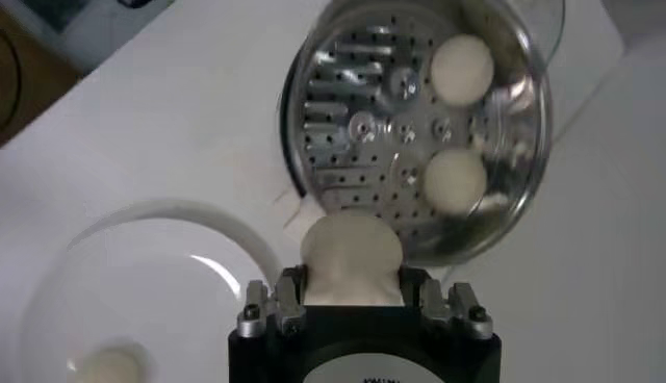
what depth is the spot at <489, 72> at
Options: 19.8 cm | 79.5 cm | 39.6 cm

39.6 cm

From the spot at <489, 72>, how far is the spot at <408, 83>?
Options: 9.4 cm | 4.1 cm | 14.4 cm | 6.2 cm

9.4 cm

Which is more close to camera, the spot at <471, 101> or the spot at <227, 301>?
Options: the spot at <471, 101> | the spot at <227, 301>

the spot at <471, 101>

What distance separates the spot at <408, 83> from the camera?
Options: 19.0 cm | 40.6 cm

40.6 cm

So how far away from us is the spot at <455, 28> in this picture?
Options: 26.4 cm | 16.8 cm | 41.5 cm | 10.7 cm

41.5 cm

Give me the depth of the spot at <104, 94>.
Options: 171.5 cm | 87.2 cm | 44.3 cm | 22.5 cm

44.3 cm

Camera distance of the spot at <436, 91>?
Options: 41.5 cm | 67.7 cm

41.5 cm

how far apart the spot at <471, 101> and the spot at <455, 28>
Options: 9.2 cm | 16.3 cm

9.2 cm

